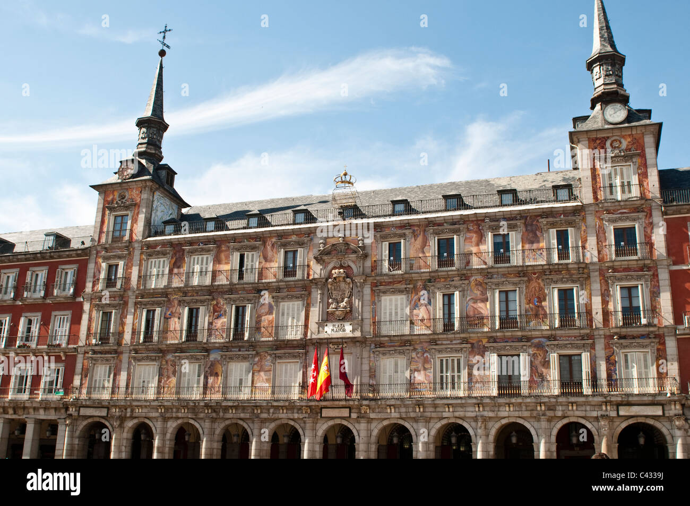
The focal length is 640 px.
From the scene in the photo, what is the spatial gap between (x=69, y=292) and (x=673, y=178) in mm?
40975

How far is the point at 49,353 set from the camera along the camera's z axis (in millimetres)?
45094

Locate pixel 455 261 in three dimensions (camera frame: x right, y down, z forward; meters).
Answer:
(6.63, 0.51, 38.56)

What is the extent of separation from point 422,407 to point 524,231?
11889mm

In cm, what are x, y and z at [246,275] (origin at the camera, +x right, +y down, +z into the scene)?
(-654, 148, 4278)

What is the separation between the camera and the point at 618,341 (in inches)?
1345

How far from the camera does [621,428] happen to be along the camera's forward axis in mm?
32969

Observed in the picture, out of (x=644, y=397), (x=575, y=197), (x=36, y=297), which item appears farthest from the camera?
(x=36, y=297)

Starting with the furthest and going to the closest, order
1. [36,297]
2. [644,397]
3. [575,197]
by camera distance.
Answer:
[36,297] > [575,197] > [644,397]

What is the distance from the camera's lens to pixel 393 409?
36625mm

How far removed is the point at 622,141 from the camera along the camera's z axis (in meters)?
37.5

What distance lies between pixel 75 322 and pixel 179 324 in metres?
8.36

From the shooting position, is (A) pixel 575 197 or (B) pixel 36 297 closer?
(A) pixel 575 197

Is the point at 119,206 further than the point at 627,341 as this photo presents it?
Yes

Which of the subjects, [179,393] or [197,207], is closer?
[179,393]

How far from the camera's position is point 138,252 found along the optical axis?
150ft

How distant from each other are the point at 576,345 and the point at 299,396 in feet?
53.1

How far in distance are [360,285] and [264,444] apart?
11.2 meters

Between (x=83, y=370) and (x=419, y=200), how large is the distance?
25489mm

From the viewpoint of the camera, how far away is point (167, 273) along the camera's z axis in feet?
146

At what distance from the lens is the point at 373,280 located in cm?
3984

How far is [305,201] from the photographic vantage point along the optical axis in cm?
4734

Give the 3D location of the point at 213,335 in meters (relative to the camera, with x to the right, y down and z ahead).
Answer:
(-8.63, 5.41, 42.09)
